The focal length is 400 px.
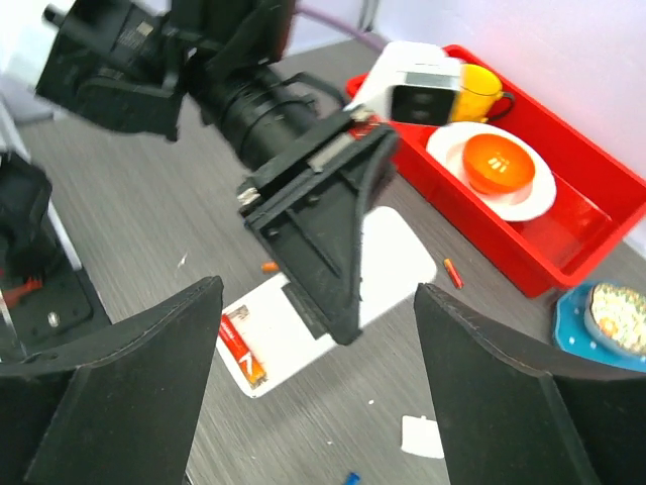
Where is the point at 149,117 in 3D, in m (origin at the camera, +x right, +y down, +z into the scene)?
(-0.109, -0.078, 0.246)

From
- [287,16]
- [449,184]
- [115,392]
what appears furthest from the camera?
[449,184]

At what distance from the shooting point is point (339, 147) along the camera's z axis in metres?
0.22

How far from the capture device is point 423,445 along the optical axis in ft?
1.35

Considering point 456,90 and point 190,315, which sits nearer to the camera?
point 190,315

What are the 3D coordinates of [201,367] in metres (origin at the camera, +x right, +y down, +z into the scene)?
(-0.040, 0.041, 0.129)

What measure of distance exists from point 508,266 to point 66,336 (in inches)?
21.33

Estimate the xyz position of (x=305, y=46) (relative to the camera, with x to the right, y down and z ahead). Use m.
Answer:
(-0.039, -0.394, 0.794)

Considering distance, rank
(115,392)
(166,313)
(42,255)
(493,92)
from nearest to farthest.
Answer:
(115,392)
(166,313)
(42,255)
(493,92)

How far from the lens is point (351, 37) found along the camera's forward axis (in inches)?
33.01

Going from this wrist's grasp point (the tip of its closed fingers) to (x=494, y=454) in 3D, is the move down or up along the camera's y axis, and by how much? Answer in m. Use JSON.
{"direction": "down", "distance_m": 0.027}

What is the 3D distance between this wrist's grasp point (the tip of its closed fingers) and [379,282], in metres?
0.08

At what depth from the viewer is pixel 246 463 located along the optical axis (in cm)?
38.0

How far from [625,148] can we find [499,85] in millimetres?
217

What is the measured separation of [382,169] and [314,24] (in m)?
0.71

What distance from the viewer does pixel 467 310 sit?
11.2cm

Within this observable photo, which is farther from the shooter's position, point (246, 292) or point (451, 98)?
point (246, 292)

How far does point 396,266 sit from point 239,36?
0.497 ft

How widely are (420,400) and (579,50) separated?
57.7 cm

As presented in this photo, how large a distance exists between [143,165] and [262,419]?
382mm

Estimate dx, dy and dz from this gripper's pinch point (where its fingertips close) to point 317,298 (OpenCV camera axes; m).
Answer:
(-0.001, 0.013, 0.065)

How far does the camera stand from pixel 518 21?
25.82 inches

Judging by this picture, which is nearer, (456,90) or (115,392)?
(115,392)

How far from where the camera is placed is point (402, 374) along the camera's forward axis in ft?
1.49

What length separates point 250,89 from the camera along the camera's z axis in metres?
0.24

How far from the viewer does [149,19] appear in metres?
0.24

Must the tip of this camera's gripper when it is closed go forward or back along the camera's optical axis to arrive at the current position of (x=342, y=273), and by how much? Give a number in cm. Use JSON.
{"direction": "forward", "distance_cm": 6.6}
